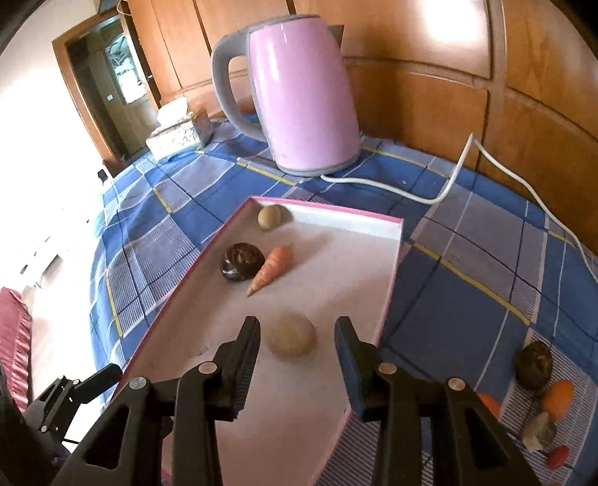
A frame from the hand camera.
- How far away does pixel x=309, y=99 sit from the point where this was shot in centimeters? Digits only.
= 26.6
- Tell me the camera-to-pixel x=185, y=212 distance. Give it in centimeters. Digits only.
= 36.5
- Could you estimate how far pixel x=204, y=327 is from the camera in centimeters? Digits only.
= 20.8
